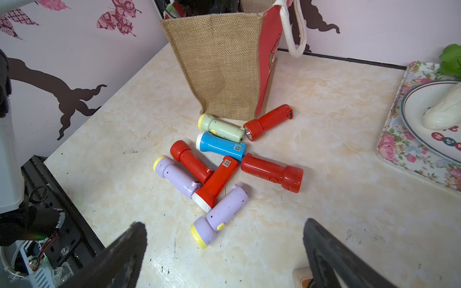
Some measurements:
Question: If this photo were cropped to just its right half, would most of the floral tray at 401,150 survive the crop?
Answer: Yes

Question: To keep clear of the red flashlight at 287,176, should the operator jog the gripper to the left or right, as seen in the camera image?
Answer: Left

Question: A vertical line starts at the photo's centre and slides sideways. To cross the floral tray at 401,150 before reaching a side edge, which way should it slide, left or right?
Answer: Right

